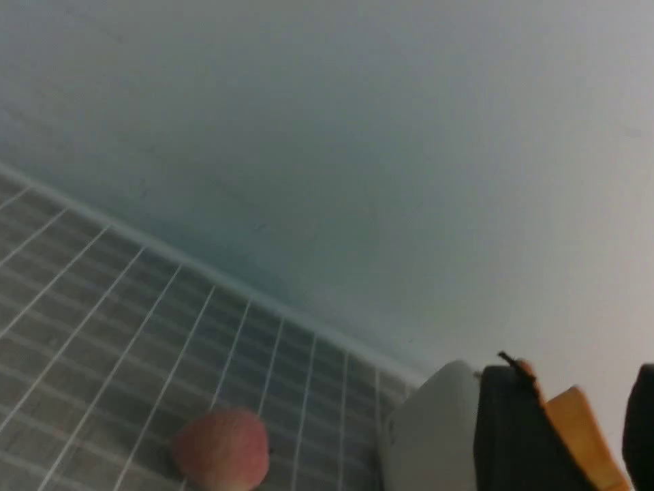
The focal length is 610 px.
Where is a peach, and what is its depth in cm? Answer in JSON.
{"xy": [221, 451], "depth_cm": 48.2}
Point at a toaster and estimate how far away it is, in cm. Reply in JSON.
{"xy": [431, 430], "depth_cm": 56.2}
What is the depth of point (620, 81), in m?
0.602
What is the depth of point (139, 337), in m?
0.637
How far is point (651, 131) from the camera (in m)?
0.621
